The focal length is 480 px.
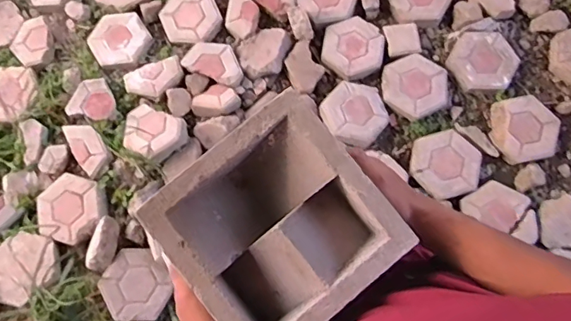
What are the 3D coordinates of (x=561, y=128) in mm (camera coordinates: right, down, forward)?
(885, -106, 1588)

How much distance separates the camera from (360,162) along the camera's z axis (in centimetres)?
51.7

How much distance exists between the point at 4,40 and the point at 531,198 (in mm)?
1842

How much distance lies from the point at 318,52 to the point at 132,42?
0.639m

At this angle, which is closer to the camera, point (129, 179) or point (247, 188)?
point (247, 188)

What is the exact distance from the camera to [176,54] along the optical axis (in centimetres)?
162.9

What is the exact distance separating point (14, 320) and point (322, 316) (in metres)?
1.256

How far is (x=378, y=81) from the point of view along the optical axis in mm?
1603

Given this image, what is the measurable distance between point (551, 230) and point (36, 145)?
1.623 metres

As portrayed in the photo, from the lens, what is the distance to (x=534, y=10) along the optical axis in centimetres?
163.4

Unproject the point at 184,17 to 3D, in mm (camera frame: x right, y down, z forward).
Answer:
(-350, -496, 1615)

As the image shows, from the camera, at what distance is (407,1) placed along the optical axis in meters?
1.658

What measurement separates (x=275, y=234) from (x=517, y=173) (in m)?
1.308

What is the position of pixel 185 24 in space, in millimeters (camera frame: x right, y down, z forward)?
(-347, -468, 1612)

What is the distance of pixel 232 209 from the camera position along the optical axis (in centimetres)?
51.4

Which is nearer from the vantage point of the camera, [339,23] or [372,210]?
[372,210]

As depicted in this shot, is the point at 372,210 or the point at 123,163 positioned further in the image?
the point at 123,163

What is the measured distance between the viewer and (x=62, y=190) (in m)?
1.487

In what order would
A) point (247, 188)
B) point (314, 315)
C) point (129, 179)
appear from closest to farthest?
point (314, 315) → point (247, 188) → point (129, 179)

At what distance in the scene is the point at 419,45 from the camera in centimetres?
160.2

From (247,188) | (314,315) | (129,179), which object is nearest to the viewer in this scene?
(314,315)

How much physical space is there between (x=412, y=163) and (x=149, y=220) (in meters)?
1.207

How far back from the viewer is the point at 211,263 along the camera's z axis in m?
0.473
